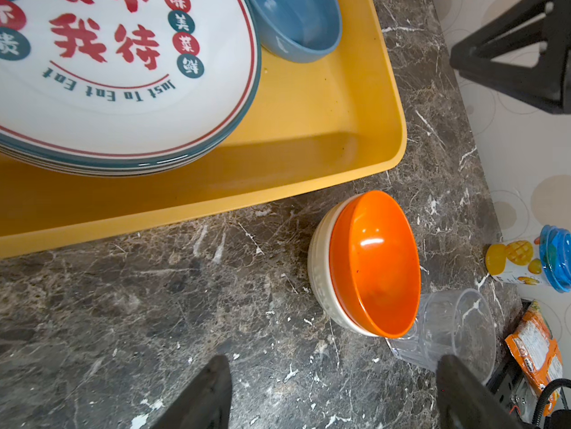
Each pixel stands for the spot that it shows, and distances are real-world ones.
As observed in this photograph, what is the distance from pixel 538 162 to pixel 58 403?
0.712 meters

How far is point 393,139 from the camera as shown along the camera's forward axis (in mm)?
298

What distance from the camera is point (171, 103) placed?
223 millimetres

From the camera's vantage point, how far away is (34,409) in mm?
194

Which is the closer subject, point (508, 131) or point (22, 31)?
point (22, 31)

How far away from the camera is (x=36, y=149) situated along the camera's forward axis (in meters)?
0.172

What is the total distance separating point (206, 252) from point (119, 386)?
9.2 centimetres

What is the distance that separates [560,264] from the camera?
0.386 m

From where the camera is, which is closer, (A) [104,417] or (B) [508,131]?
(A) [104,417]

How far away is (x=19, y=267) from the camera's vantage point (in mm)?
200

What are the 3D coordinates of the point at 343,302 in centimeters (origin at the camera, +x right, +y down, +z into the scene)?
(4.4, 6.1, 22.3)

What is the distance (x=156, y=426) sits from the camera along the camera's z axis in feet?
0.241

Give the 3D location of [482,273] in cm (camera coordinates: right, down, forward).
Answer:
(33.2, 9.3, 46.5)

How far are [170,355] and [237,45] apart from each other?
220 mm

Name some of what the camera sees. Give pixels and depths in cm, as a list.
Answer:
- white bowl [319, 279]: 23.9 cm
- orange bowl [373, 263]: 29.2 cm
- blue-lidded tub [555, 265]: 38.4 cm

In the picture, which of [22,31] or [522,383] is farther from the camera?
[522,383]

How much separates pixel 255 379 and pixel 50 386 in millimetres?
126

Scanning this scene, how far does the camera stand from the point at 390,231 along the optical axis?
0.284m
